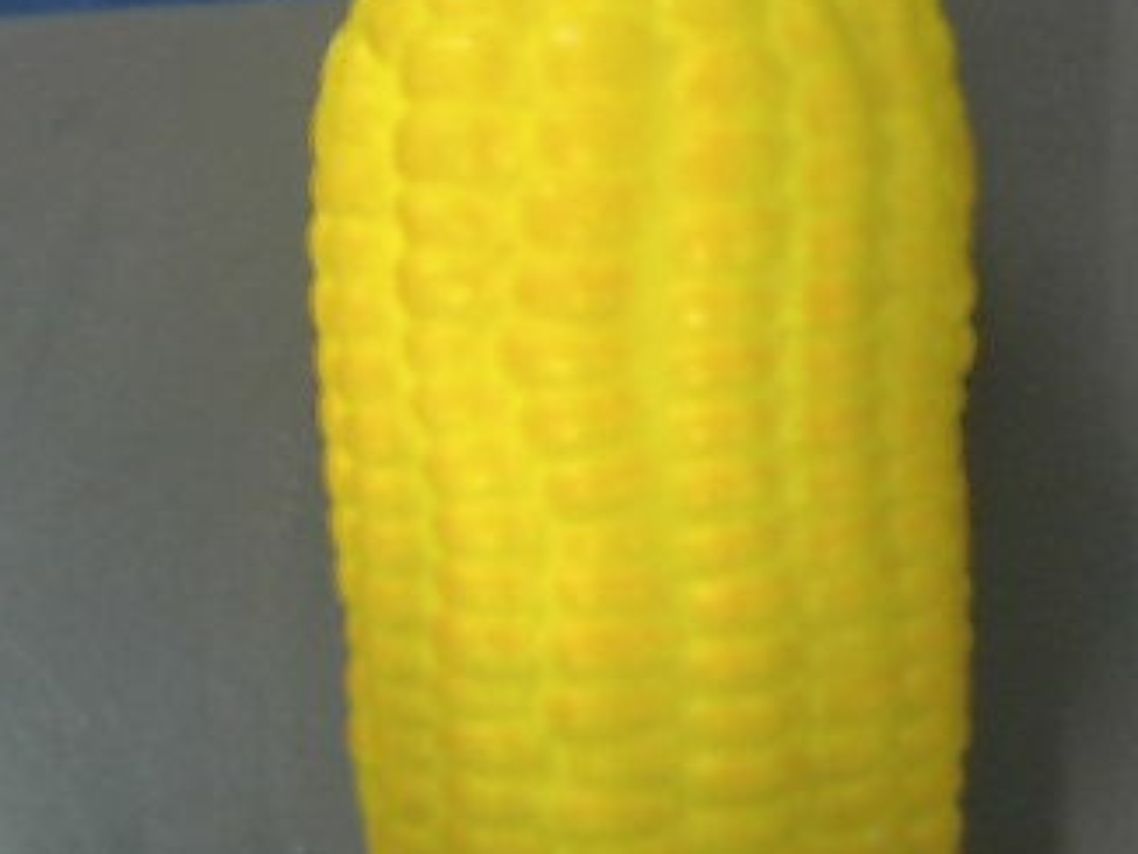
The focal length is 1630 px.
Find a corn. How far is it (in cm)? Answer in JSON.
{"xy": [642, 152], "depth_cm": 10.9}
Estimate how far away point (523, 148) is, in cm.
11.0
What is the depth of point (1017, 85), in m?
0.164
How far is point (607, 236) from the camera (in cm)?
11.0
